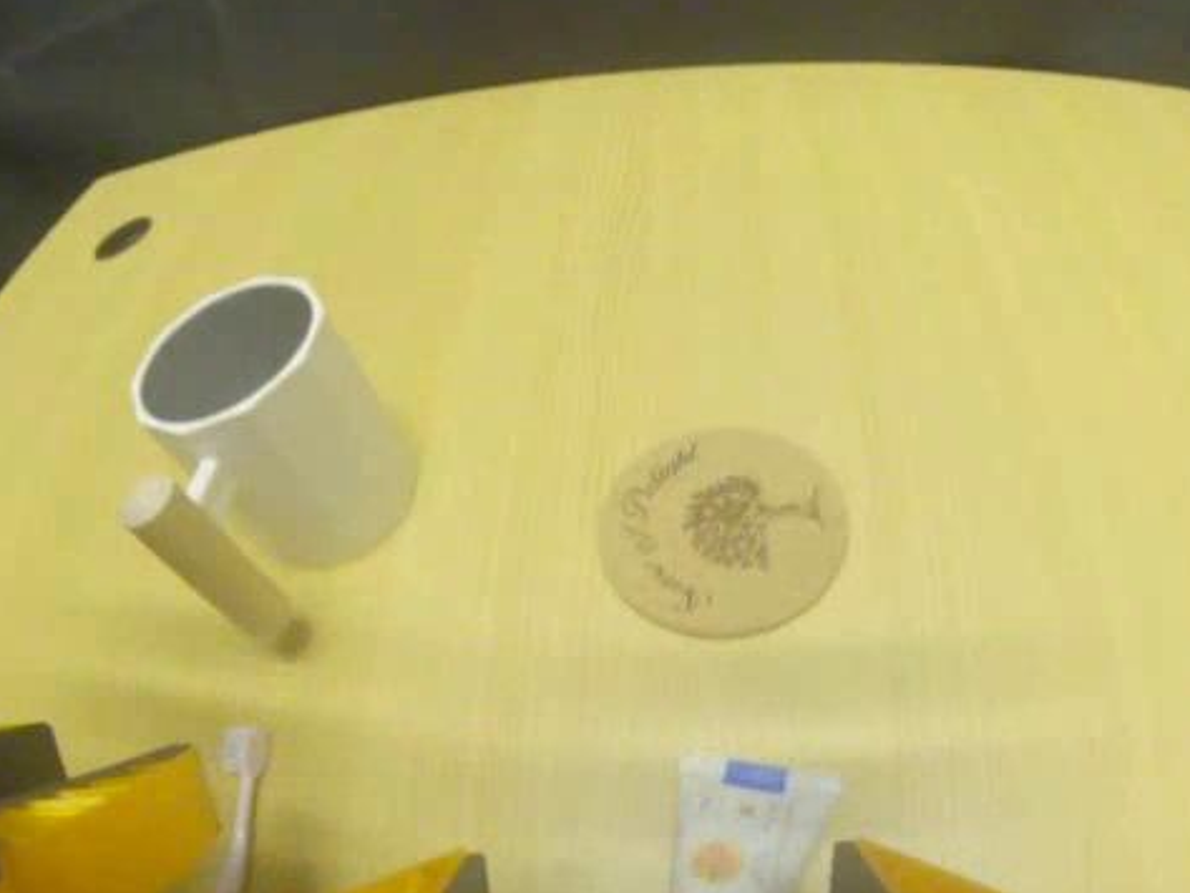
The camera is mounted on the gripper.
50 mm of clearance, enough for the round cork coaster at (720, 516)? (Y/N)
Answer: N
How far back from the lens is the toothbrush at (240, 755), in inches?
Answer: Depth: 10.2 in.
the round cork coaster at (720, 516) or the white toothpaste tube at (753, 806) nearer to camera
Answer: Closer: the white toothpaste tube
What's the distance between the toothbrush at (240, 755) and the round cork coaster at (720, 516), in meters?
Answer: approx 0.215 m
